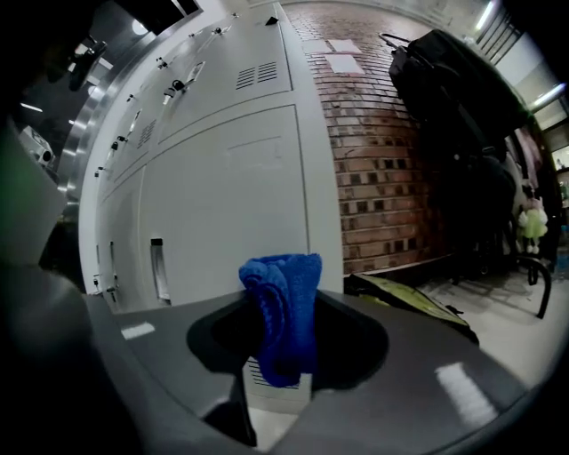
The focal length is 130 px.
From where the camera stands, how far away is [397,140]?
47.3cm

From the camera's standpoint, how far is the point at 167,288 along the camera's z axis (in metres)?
0.152

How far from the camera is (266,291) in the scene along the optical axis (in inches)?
3.29

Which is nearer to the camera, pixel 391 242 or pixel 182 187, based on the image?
pixel 182 187

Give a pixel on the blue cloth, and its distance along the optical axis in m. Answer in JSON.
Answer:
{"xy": [284, 302], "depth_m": 0.083}

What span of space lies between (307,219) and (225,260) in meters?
0.095

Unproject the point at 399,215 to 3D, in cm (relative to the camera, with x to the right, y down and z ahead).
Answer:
(49.1, -4.3, 47.7)

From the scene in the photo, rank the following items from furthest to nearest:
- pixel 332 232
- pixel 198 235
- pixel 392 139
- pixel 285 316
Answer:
1. pixel 392 139
2. pixel 198 235
3. pixel 332 232
4. pixel 285 316

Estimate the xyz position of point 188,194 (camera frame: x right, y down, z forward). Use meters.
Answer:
(-0.123, -0.040, 0.148)

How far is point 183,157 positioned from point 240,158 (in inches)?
4.01

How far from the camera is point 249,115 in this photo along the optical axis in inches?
5.38

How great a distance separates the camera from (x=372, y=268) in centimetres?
49.7

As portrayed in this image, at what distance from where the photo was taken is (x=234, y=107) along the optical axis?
14.2 cm

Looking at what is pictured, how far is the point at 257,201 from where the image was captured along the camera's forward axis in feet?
0.423

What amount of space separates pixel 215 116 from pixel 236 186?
0.404 feet

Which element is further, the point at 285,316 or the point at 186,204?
the point at 186,204

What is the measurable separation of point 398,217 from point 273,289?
25.06 inches

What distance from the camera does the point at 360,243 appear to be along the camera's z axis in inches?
20.04
